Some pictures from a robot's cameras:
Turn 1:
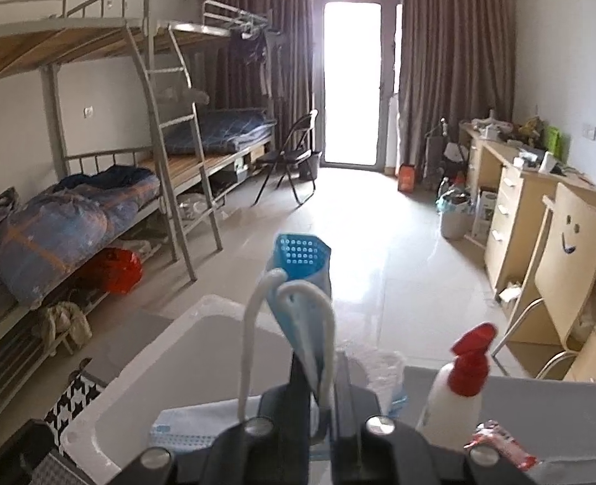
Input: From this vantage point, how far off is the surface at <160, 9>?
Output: approximately 2.58 m
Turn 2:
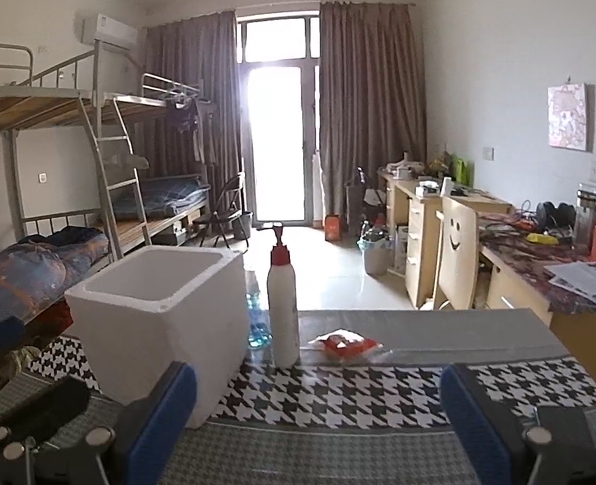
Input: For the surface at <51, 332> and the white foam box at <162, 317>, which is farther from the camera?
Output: the surface at <51, 332>
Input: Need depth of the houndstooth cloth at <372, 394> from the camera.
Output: approximately 0.38 m
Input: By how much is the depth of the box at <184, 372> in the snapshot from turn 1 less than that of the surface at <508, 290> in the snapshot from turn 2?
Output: 0.55 m
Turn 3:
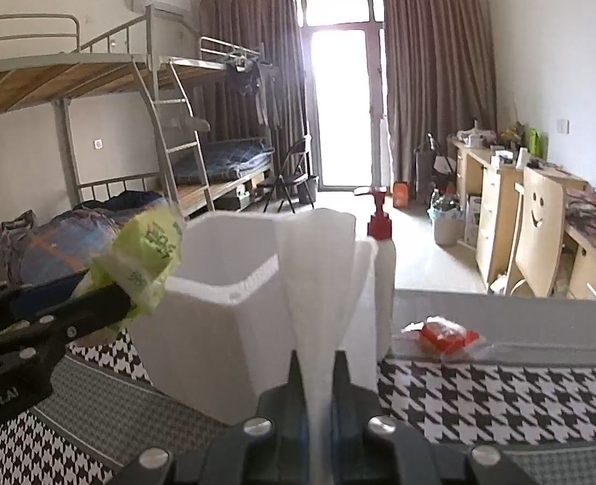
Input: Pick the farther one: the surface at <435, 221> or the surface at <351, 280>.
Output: the surface at <435, 221>
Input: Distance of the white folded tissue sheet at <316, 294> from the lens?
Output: approximately 0.11 m
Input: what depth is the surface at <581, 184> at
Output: approximately 1.34 m
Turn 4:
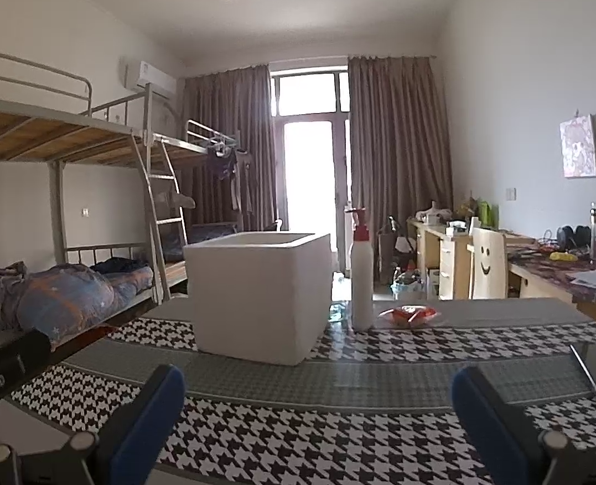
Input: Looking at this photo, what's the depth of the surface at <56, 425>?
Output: approximately 0.26 m
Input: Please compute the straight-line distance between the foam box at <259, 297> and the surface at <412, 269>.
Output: approximately 2.90 m
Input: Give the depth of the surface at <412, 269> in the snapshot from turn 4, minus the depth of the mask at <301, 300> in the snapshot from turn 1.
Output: 3.00 m
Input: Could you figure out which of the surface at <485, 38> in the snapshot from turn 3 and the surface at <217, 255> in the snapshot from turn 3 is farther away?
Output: the surface at <485, 38> in the snapshot from turn 3
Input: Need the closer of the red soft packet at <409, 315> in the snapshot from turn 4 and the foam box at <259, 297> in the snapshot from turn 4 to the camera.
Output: the foam box
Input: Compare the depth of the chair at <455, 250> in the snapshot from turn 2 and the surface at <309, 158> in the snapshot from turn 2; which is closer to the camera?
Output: the chair at <455, 250> in the snapshot from turn 2
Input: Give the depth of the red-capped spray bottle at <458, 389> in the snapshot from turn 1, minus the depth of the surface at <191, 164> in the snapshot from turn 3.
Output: -3.00 m
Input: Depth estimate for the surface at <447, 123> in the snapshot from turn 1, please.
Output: approximately 2.99 m
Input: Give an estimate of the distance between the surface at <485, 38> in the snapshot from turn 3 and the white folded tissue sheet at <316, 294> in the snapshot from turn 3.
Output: approximately 3.92 m
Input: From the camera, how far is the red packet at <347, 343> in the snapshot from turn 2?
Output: approximately 0.46 m
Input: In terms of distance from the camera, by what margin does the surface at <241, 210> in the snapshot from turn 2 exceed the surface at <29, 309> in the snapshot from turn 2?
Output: approximately 2.31 m
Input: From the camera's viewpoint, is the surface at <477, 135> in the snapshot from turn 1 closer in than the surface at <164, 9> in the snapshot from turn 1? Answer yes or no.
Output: yes
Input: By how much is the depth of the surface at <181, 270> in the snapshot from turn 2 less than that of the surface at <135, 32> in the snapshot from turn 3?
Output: 2.11 m
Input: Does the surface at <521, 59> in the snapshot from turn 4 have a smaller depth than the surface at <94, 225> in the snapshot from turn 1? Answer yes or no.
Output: no
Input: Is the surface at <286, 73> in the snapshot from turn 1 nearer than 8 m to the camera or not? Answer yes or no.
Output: yes
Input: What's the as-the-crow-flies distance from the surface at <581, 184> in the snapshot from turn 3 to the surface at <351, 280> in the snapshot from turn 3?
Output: approximately 1.96 m
